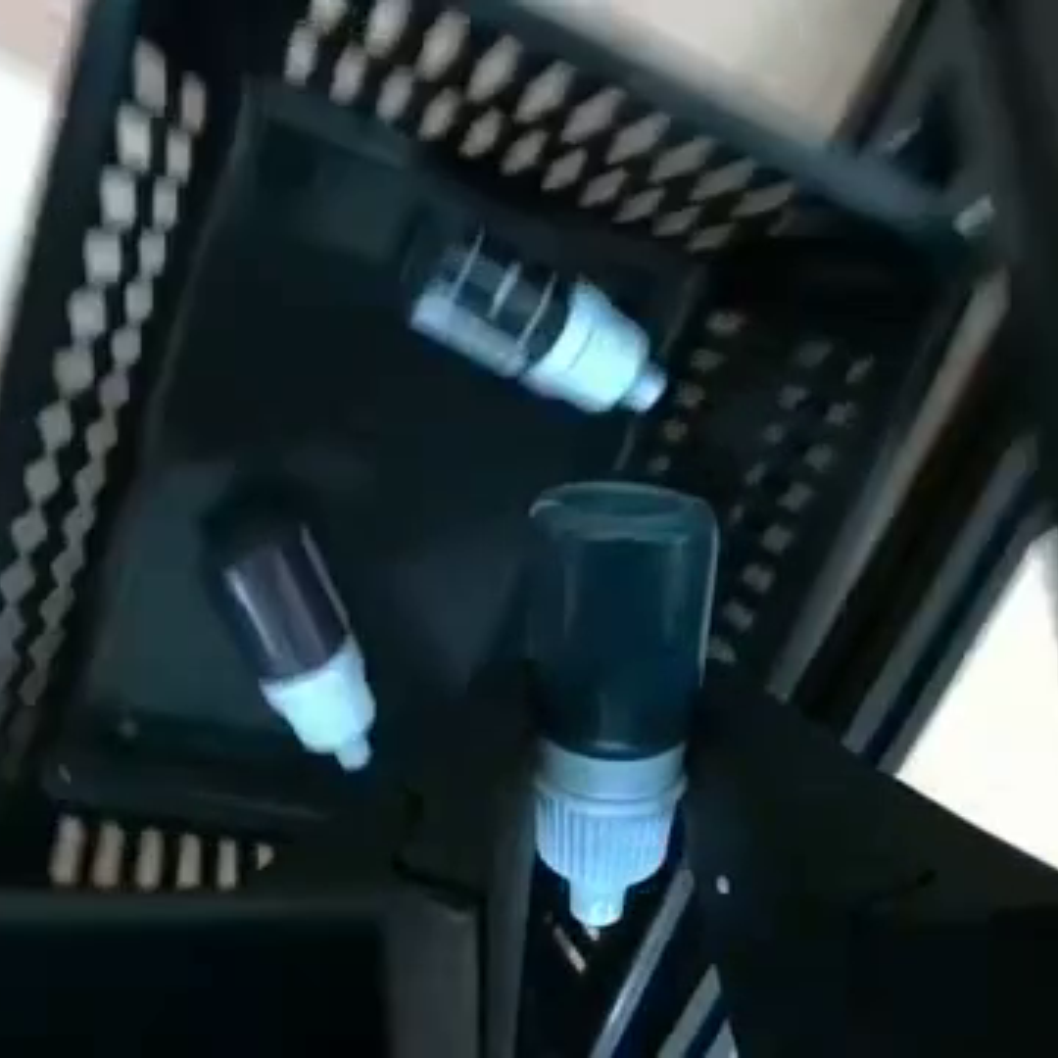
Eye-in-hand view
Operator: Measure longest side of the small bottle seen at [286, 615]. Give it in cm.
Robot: 5.2
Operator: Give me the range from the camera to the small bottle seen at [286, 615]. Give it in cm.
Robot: 15.7
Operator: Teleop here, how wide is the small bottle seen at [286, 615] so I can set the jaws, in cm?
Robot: 1.7
